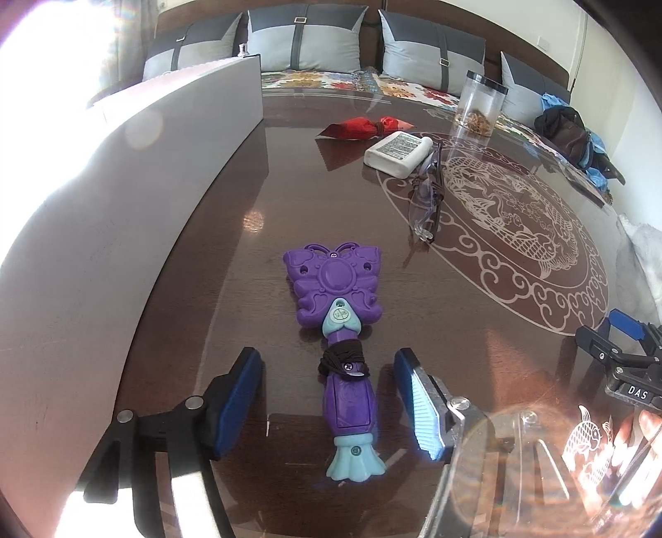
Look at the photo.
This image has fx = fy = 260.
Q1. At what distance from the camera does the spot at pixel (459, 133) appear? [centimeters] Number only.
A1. 32.9

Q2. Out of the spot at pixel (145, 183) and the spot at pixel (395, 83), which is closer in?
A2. spot at pixel (145, 183)

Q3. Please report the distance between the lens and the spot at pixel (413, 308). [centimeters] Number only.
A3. 14.6

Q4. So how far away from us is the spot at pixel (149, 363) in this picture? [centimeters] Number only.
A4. 11.7

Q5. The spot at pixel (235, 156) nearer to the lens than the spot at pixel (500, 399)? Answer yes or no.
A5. no

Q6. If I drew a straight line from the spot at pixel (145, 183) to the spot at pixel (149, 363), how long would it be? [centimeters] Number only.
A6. 10.6

